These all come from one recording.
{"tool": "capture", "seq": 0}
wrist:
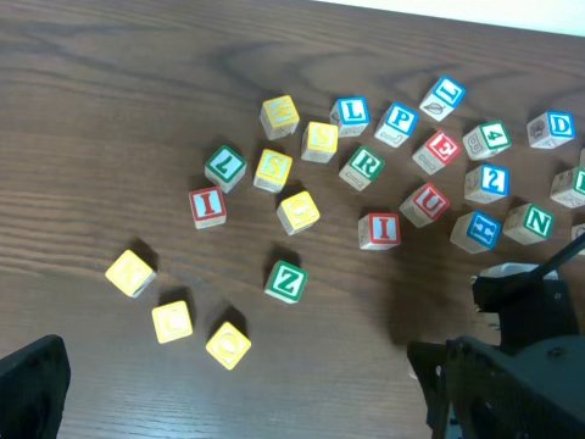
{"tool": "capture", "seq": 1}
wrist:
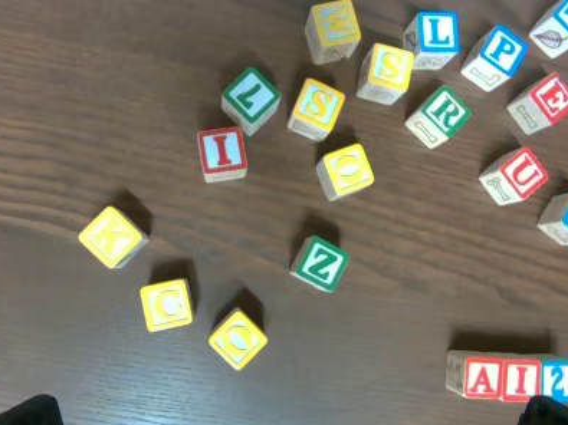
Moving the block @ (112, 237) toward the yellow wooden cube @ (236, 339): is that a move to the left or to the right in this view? Right
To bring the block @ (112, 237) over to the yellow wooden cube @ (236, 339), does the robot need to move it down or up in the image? Down
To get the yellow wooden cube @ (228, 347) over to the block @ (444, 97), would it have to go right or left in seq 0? Right
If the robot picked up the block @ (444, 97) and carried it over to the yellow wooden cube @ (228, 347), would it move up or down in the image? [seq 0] Down
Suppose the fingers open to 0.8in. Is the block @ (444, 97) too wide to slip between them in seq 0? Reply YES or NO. YES
